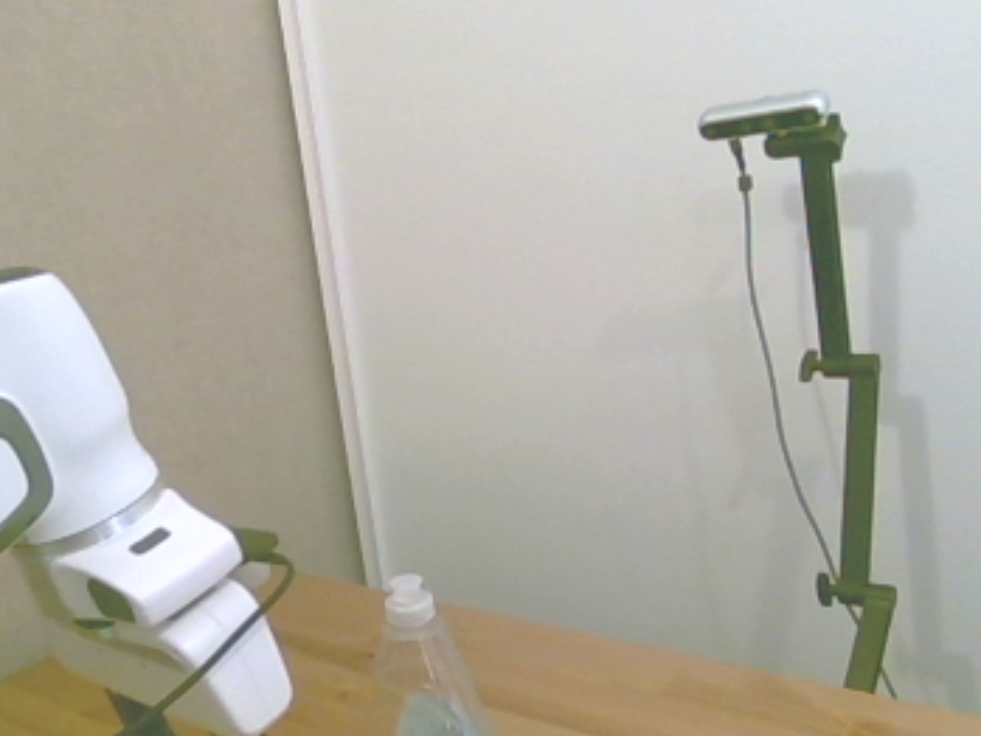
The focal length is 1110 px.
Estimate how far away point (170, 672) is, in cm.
58.6
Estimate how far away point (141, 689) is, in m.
0.624
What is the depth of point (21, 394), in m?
0.529
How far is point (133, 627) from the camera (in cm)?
56.3
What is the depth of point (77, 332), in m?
0.551
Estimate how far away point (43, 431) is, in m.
0.535
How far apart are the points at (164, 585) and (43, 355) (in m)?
0.125
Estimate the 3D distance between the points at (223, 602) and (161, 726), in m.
0.169
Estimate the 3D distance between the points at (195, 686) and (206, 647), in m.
0.038
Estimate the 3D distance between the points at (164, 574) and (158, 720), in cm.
18.1
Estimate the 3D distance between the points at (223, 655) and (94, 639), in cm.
12.7
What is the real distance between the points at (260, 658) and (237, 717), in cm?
3.1
